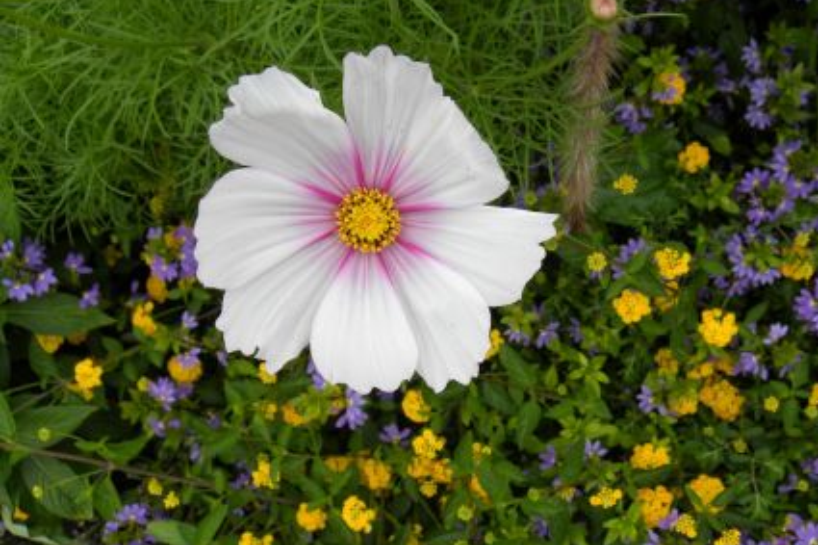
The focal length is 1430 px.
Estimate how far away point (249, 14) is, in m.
0.36
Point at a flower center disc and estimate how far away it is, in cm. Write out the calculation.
Pixel: (368, 220)
Opposite edges: (341, 201), (393, 241)
Span in the image = sqrt((393 - 341)^2 + (241 - 201)^2) = 66 px
Physical span ≈ 1.5 cm
Depth = focal length * physical span / span in the image = 1430 * 1.5 / 66 = 32.5 cm
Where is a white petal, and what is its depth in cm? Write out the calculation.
Pixel: (416, 135)
Opposite edges: (345, 58), (478, 203)
Span in the image = sqrt((478 - 345)^2 + (203 - 58)^2) = 197 px
Physical span ≈ 4.2 cm
Depth = focal length * physical span / span in the image = 1430 * 4.2 / 197 = 30.5 cm
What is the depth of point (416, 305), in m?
0.32
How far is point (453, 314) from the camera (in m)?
0.32
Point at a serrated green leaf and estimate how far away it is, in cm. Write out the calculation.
Pixel: (58, 488)
Opposite edges: (24, 461), (93, 515)
Span in the image = sqrt((93 - 24)^2 + (515 - 461)^2) = 88 px
Physical span ≈ 2.3 cm
Depth = focal length * physical span / span in the image = 1430 * 2.3 / 88 = 37.4 cm
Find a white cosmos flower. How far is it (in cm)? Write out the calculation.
Pixel: (360, 228)
Opposite edges: (226, 116), (487, 332)
Span in the image = sqrt((487 - 226)^2 + (332 - 116)^2) = 339 px
Physical span ≈ 7.5 cm
Depth = focal length * physical span / span in the image = 1430 * 7.5 / 339 = 31.6 cm
